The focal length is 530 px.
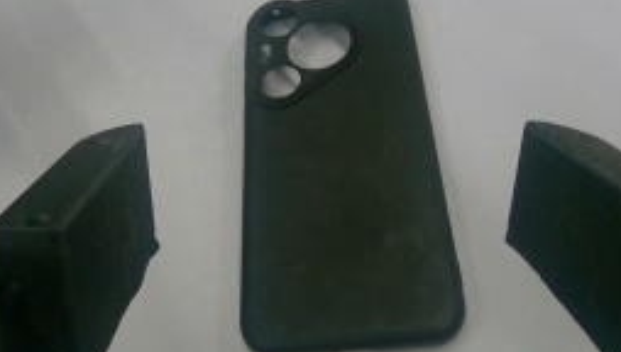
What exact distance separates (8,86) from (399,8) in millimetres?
213

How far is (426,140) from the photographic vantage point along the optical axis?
0.207 metres

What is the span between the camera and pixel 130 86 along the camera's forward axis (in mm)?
266

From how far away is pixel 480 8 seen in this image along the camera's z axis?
0.804 ft

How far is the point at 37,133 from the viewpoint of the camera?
0.264m

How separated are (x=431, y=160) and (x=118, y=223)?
0.142 m

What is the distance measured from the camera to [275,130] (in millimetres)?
222

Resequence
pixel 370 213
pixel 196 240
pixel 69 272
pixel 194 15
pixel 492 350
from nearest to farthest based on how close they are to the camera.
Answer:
pixel 69 272 → pixel 492 350 → pixel 370 213 → pixel 196 240 → pixel 194 15

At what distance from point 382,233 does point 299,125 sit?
0.193 feet

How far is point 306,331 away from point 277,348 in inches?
0.46

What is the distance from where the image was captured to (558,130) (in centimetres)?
9.6

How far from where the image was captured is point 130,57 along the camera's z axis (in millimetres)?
276

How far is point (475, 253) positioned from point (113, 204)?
0.143 meters

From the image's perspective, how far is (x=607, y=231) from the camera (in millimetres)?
80

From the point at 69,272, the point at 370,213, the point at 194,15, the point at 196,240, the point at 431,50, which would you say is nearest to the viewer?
the point at 69,272

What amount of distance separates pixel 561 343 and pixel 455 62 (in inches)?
4.76

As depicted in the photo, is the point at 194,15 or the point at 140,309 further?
the point at 194,15

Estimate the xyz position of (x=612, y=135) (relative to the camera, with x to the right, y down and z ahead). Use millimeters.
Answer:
(114, -15, 203)

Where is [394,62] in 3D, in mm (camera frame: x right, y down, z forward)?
(36, -49, 228)

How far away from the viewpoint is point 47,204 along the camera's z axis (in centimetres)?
7.3

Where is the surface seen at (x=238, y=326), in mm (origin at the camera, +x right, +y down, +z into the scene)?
(-27, 55, 196)

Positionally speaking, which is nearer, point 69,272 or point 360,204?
point 69,272

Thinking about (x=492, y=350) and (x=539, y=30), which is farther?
(x=539, y=30)
